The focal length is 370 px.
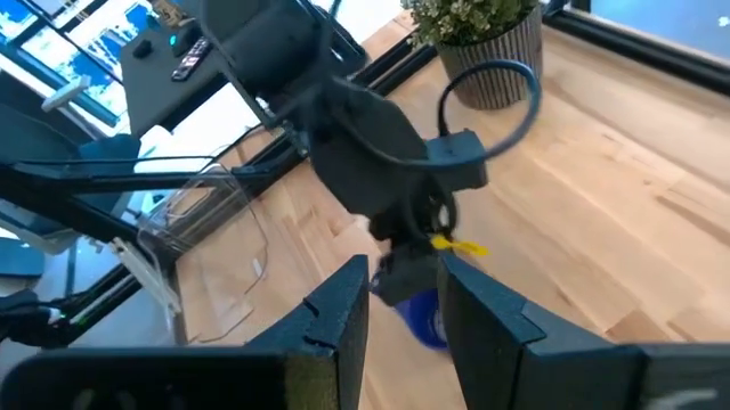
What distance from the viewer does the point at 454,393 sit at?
0.37 m

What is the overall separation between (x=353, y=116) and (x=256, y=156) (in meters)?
0.53

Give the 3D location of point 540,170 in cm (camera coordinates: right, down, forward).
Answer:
(20.3, -4.6, 45.0)

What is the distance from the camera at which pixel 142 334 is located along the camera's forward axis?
60.5cm

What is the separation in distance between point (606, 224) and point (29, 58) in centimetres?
379.6

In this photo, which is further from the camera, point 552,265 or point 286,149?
point 286,149

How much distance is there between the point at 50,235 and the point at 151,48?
1.22 meters

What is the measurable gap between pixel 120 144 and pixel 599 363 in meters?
1.90

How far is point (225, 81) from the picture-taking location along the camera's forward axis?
34.74 inches

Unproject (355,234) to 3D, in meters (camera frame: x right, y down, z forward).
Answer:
(-0.025, 0.037, 0.521)

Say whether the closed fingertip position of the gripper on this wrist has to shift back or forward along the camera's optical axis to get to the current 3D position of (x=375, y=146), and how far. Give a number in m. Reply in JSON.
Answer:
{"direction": "forward", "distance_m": 0.089}

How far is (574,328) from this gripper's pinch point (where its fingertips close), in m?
0.05

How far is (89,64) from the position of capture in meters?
2.83

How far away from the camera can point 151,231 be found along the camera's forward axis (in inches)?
24.41

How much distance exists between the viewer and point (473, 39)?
432mm

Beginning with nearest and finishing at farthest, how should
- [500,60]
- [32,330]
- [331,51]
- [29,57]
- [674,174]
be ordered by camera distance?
1. [331,51]
2. [674,174]
3. [500,60]
4. [32,330]
5. [29,57]

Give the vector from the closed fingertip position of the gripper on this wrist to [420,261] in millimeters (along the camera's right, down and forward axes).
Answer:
(21, 17, 137)

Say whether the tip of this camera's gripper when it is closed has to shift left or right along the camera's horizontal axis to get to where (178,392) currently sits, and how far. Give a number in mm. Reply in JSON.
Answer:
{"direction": "left", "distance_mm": 29}

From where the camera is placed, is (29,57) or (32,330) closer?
(32,330)

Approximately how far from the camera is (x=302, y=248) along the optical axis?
54.8 centimetres

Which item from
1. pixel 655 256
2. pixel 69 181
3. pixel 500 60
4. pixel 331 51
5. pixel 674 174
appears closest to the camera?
pixel 331 51

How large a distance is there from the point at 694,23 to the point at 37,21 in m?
3.68

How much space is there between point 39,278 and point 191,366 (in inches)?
145.20

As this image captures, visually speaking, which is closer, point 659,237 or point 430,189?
point 430,189

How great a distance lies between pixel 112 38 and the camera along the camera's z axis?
2734 mm

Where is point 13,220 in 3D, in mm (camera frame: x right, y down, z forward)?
(-1584, 56, 1613)

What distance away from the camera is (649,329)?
327mm
